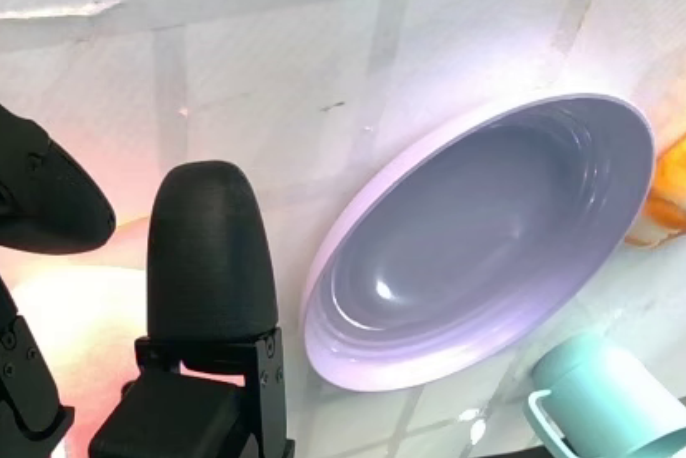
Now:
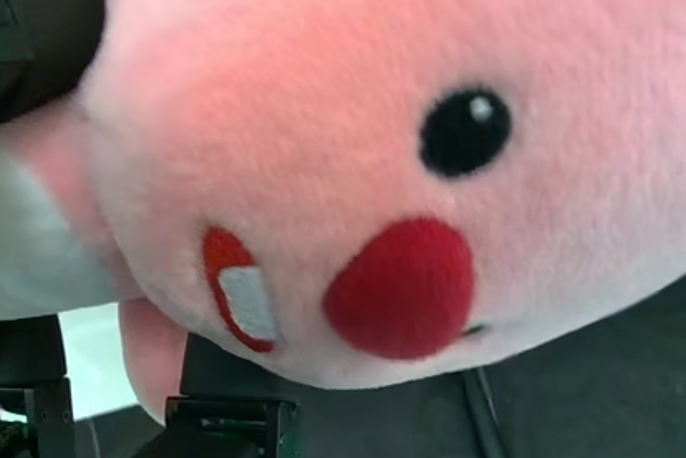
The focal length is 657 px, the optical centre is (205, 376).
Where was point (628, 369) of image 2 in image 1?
out of view
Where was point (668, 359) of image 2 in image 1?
out of view
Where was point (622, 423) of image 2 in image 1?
out of view
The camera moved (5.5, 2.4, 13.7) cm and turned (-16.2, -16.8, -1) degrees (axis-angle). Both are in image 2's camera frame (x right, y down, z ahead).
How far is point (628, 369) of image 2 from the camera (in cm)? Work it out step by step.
Match in image 1: out of view, so can't triangulate
Estimated depth ≈ 70.5 cm
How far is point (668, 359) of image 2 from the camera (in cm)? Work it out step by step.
Match in image 1: out of view, so can't triangulate
Estimated depth ≈ 70.0 cm
